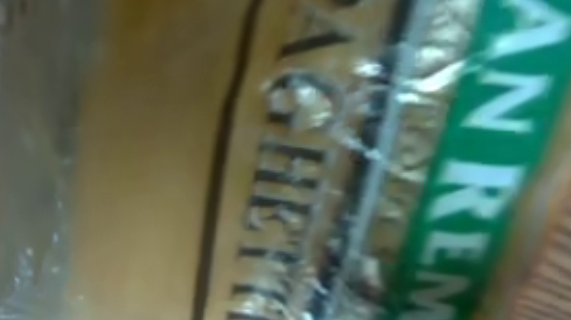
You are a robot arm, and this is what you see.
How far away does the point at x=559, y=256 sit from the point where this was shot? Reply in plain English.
The photo places the point at x=559, y=256 at a depth of 143 mm.
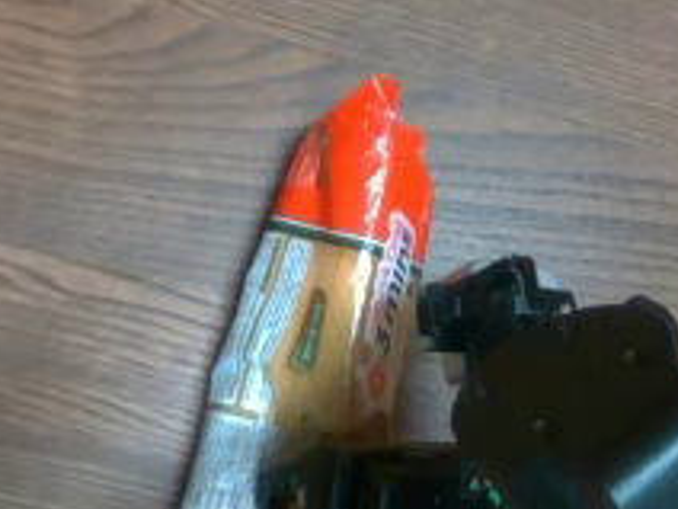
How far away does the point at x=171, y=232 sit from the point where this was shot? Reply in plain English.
The photo places the point at x=171, y=232 at a depth of 454 mm.
